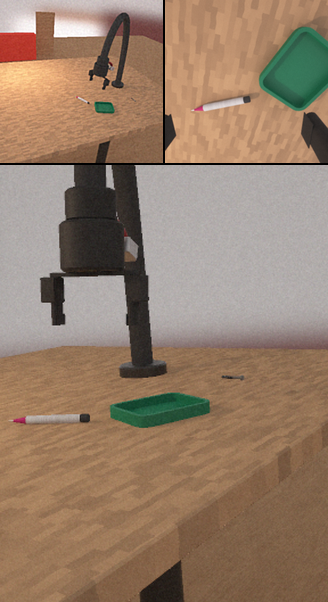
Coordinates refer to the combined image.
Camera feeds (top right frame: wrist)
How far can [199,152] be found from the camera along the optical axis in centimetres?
29.7

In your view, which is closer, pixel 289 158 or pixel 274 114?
pixel 274 114

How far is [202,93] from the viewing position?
239 mm

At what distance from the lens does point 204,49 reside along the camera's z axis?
0.208m

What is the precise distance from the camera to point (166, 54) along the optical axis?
21.5 cm

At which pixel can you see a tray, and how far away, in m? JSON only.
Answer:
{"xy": [302, 69], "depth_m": 0.206}

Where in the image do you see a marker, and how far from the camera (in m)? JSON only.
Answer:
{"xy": [224, 104], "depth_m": 0.232}

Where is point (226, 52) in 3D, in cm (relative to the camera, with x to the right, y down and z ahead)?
(-3.1, -4.4, 20.7)

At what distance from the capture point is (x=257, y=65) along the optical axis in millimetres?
212

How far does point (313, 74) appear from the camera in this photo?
0.208 m

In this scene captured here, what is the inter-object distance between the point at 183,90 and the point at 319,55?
0.228 metres

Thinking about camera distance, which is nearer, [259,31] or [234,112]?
[259,31]

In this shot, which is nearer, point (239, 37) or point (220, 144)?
point (239, 37)

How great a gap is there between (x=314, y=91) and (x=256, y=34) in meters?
0.131

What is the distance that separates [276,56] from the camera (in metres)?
0.189

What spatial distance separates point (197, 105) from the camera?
249 mm

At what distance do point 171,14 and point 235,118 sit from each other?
193 mm

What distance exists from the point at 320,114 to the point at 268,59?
0.467ft

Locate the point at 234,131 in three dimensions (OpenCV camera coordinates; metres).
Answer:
(-0.023, 0.099, 0.268)
